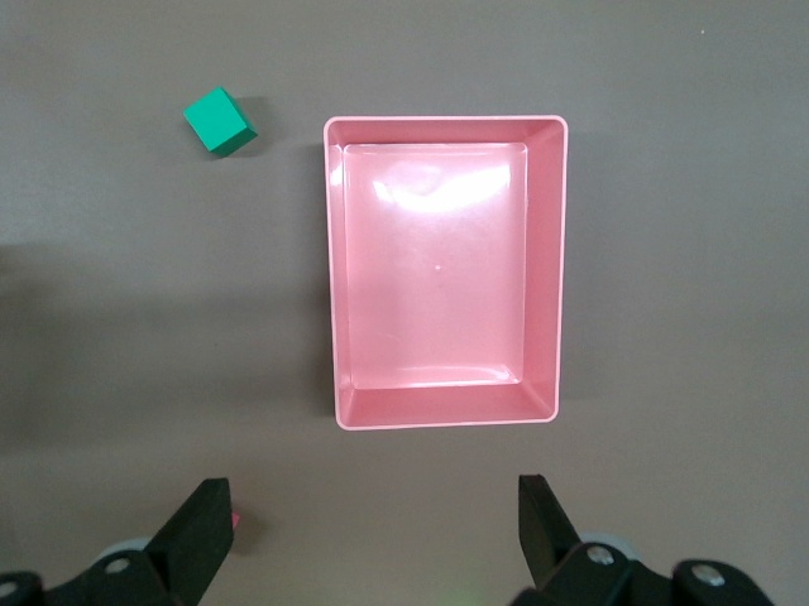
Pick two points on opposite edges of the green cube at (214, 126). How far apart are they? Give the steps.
Actual size ≈ 5.2 cm
Opposite edges: (200, 137), (240, 109)
Apparent size = √((240 - 200)² + (137 - 109)²) = 49 px
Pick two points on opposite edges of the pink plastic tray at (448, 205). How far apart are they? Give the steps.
Actual size ≈ 32.3 cm
Opposite edges: (446, 118), (448, 425)
Apparent size = √((448 - 446)² + (425 - 118)²) = 307 px
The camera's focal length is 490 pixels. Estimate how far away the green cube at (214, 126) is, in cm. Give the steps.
Depth = focal length · actual size / apparent size = 490 · 5.2 / 49 = 52.0 cm
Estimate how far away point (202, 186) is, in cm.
56.5
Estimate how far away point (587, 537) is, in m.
0.672
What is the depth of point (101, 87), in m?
0.541
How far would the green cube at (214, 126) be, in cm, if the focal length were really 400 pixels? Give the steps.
Depth = focal length · actual size / apparent size = 400 · 5.2 / 49 = 42.4 cm
